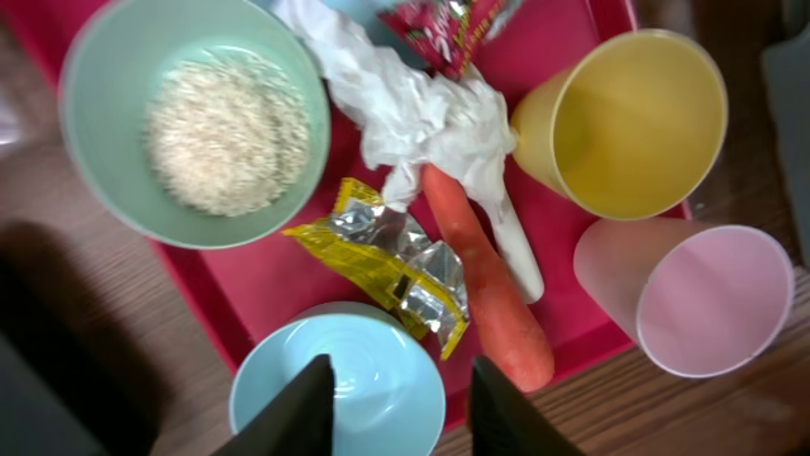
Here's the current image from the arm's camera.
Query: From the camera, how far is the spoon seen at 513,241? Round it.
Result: The z-distance from the camera to the spoon seen at 513,241 is 0.25 m.
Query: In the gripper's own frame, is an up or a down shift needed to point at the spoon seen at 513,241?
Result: For pointing at the spoon seen at 513,241, the required vertical shift in the end effector's frame is down.
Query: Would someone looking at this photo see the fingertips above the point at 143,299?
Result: No.
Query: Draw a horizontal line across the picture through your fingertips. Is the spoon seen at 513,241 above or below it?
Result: In the picture, the spoon seen at 513,241 is above the fingertips.
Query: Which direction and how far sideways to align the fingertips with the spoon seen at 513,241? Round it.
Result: I need to move sideways to line up with the spoon seen at 513,241, and the move is 0.07 m right.
